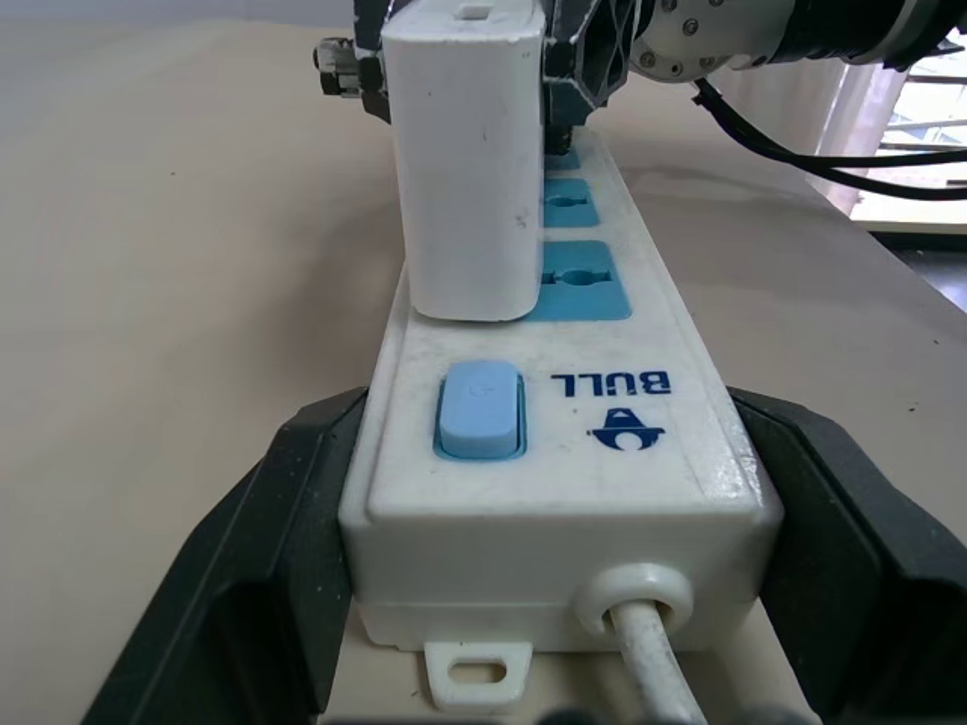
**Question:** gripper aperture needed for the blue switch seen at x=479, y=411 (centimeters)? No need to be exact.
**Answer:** 1 centimeter

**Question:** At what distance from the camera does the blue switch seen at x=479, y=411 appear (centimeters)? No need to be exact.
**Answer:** 8 centimeters

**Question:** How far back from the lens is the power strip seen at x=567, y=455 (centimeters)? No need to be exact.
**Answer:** 8 centimeters

